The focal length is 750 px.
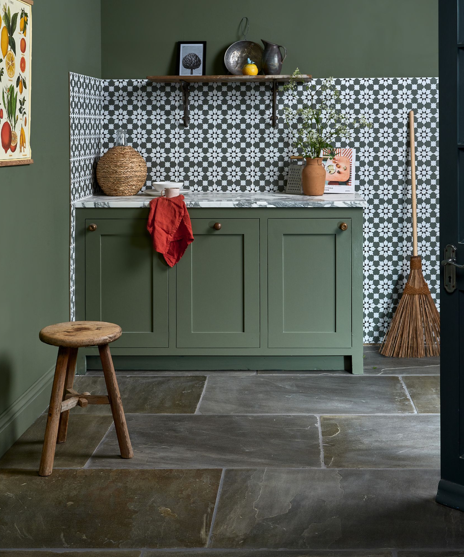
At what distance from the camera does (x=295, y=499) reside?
276 cm

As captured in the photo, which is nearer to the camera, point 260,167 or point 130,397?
point 130,397

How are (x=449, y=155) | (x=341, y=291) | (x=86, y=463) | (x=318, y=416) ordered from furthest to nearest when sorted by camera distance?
(x=341, y=291) > (x=318, y=416) > (x=86, y=463) > (x=449, y=155)

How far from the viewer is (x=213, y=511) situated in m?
2.68

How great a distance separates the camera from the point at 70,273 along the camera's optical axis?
4350mm

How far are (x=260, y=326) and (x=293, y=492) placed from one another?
1681 millimetres

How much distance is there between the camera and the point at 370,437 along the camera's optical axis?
133 inches

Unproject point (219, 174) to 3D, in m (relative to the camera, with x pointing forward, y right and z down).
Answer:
(5.09, -0.08, -0.70)

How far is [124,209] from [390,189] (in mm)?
1830

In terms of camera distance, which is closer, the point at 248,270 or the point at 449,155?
the point at 449,155

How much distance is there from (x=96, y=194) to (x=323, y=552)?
3144mm

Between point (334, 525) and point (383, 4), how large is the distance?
3.59m

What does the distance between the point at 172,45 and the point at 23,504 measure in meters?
3.28

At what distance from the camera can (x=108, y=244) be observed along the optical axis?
4.40 m

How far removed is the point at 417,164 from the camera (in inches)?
198

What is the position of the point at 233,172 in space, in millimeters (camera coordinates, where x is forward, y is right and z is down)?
(5093, 11, -718)

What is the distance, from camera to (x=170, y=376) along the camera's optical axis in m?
4.41

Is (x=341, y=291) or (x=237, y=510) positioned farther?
(x=341, y=291)

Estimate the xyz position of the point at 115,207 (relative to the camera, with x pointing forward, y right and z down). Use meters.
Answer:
(4.37, -0.68, -0.41)

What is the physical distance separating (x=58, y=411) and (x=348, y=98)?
3.01 meters

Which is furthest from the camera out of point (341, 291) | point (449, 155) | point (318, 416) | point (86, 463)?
point (341, 291)

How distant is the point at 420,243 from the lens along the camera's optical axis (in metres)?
5.09

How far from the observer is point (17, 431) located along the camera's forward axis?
134 inches
